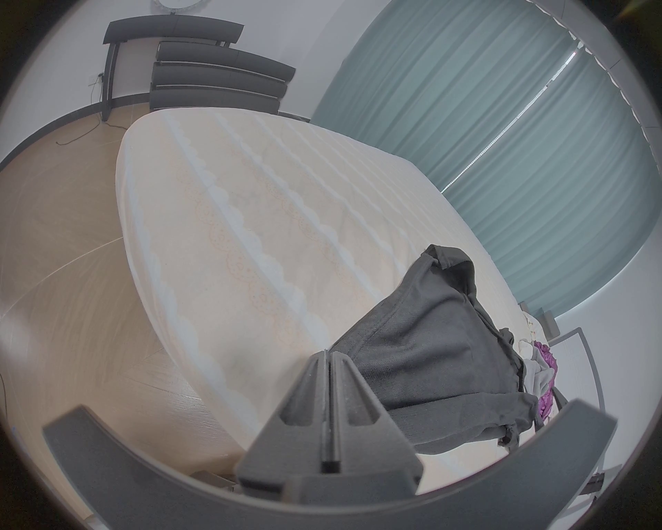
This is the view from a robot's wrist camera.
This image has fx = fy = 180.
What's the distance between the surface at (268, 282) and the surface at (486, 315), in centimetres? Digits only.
43.7
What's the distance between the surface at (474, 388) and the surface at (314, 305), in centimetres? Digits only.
24.6
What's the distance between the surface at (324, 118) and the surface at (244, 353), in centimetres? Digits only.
231.6
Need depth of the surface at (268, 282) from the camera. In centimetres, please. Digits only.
12.8
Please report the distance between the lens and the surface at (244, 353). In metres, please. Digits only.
0.098
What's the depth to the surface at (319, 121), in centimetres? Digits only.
172.5
